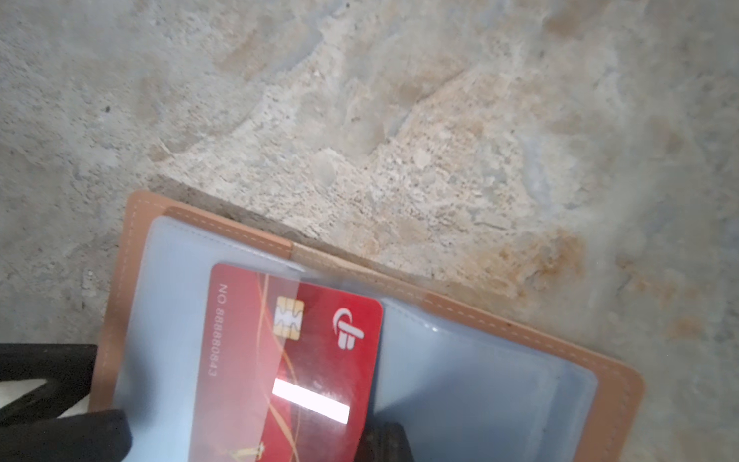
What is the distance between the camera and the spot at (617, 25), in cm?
8.8 cm
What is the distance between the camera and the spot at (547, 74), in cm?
9.2 cm
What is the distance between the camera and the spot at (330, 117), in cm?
10.8 cm
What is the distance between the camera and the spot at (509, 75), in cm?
9.4 cm
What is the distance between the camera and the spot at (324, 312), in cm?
9.7 cm
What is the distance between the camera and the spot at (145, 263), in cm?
11.4 cm
